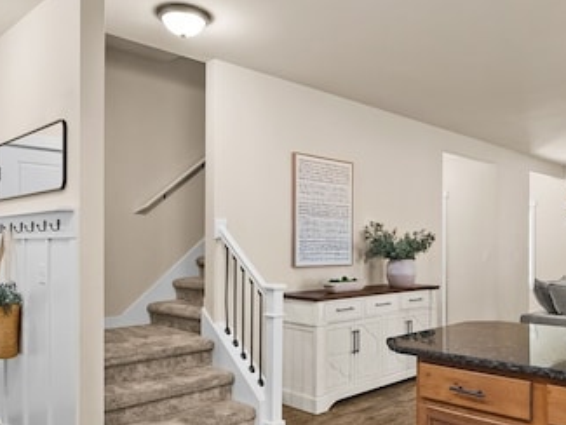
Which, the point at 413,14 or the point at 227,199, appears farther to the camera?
the point at 227,199

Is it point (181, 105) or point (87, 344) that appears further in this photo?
point (181, 105)

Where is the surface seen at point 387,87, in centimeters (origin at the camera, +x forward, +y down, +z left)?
(481, -107, -92)

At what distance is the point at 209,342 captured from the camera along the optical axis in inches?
156

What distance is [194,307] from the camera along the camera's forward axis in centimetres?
449

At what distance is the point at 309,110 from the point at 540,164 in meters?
5.21

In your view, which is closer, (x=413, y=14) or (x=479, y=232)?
(x=413, y=14)

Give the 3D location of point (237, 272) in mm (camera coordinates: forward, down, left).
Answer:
(4007, 443, 316)

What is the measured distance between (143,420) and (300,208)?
211 cm

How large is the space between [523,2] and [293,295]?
256 cm

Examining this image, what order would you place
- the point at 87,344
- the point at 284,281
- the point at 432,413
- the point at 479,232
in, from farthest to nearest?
the point at 479,232
the point at 284,281
the point at 87,344
the point at 432,413

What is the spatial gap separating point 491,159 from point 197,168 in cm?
409

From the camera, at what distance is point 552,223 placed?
908 centimetres

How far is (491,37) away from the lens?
362 cm

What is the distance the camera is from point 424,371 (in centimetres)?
203

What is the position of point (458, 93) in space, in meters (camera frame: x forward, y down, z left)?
(4.92, -1.07, -1.60)

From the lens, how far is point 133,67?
4992 millimetres

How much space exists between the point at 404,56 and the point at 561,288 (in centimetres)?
248

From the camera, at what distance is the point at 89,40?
2995 mm

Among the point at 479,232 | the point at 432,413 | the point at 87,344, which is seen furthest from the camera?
the point at 479,232

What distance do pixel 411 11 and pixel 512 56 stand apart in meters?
1.15

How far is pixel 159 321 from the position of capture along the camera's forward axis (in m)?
4.71

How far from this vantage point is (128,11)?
3446 millimetres
